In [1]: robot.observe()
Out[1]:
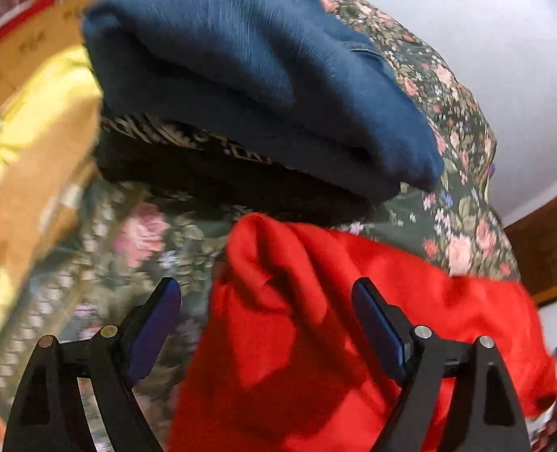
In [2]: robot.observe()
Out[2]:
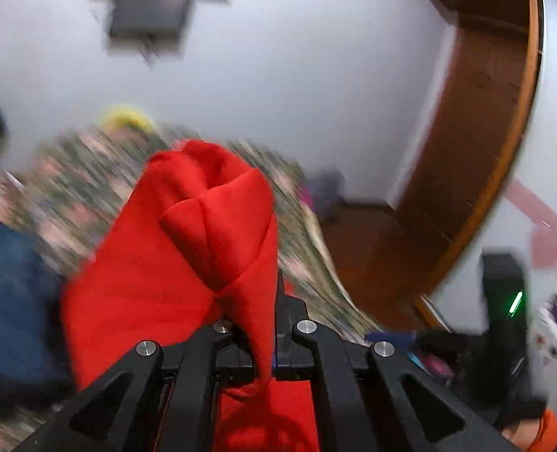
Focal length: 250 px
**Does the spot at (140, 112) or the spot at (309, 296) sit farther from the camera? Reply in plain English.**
The spot at (140, 112) is farther.

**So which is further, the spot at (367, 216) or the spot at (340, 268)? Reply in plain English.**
The spot at (367, 216) is deeper.

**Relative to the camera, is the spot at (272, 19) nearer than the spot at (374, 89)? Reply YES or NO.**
YES.

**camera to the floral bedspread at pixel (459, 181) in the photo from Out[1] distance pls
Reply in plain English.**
0.263 m, roughly.

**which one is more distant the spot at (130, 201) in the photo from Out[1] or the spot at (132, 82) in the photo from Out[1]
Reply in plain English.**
That would be the spot at (130, 201) in the photo from Out[1].

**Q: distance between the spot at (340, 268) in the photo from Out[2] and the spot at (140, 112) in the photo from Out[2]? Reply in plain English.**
It's about 1.390 m.

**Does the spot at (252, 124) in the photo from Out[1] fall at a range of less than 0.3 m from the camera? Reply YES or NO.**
YES.

